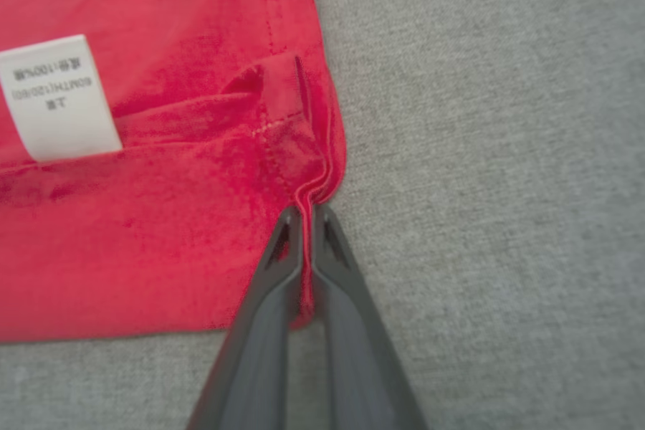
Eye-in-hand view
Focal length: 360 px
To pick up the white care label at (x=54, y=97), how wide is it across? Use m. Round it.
Best guess: 0.03 meters.
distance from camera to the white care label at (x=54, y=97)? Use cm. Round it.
Looks like 10 centimeters.
